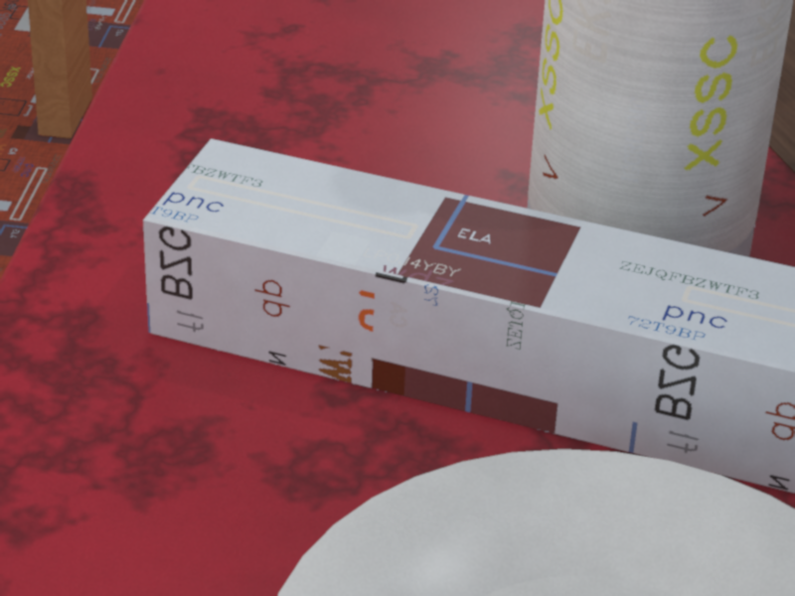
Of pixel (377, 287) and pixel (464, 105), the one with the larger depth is pixel (464, 105).
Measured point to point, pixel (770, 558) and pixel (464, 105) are 23.4 cm apart.
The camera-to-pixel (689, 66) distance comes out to 52.2 cm.
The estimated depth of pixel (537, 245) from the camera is 52.4 cm.
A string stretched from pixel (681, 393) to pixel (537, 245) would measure 5.6 cm.
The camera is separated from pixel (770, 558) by 47.0 cm.
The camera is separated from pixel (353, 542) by 46.6 cm.
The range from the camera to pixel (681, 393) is 50.1 cm.
